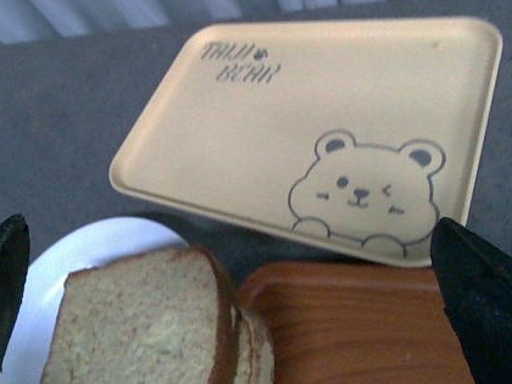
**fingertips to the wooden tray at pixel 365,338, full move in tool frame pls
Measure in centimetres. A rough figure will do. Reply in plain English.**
Estimate: 10 centimeters to the right, 18 centimeters down and 11 centimeters forward.

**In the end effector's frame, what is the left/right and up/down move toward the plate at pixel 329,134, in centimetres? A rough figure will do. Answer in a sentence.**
The gripper should go 10 centimeters to the right and 14 centimeters down.

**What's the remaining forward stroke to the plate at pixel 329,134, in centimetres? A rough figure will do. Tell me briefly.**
26 centimeters ahead.

